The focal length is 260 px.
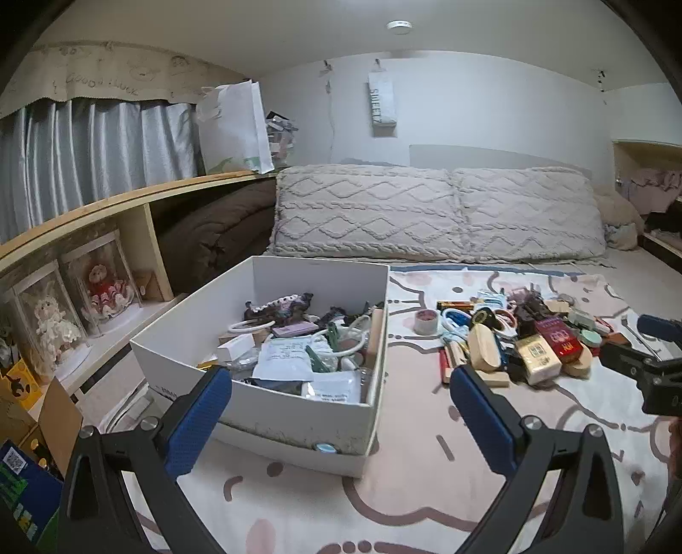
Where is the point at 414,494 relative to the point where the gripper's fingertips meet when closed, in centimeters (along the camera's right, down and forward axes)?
(7.2, 15.4, 5.5)

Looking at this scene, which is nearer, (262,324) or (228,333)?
(228,333)

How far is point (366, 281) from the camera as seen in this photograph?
45.6 centimetres

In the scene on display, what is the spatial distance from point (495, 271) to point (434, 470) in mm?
518

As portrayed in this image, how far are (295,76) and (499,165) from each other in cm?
120.5

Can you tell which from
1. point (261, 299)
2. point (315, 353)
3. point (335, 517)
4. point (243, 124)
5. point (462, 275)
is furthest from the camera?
point (243, 124)

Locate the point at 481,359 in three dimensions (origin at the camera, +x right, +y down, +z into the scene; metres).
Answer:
(0.197, 0.091, 0.316)

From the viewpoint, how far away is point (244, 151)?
0.811 meters

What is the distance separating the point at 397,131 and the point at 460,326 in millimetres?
1119

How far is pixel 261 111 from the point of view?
77.9 cm

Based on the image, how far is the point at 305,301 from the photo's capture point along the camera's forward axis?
454 millimetres

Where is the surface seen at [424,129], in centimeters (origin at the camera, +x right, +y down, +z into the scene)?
(43.8, -82.7, 108.7)

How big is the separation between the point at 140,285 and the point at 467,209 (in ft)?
3.452

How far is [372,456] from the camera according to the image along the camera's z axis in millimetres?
238

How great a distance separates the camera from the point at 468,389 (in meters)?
0.087

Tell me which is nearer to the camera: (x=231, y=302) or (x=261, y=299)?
(x=231, y=302)

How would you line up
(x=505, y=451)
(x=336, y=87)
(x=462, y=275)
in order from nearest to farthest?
(x=505, y=451) < (x=462, y=275) < (x=336, y=87)

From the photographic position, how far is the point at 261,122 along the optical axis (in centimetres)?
79.3

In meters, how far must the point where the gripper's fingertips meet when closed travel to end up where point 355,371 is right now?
0.157

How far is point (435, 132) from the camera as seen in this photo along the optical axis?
1.078 meters

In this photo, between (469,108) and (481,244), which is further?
(469,108)

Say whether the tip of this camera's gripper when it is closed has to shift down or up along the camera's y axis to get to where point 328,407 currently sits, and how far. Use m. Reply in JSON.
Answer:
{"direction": "down", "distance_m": 0.046}

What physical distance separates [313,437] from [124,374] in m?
0.407

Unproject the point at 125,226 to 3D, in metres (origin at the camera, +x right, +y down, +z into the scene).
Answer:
(-0.524, -0.167, 0.475)

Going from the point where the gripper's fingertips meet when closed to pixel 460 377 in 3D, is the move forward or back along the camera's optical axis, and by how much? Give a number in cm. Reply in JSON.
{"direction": "back", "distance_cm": 3.6}

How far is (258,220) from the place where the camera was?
796mm

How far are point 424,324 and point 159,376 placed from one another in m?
0.405
